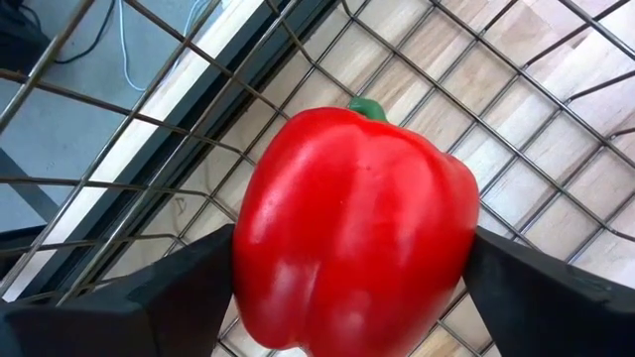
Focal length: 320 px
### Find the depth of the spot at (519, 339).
around 7.7cm

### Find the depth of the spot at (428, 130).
around 15.5cm

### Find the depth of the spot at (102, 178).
around 16.7cm

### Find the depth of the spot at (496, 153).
around 15.2cm

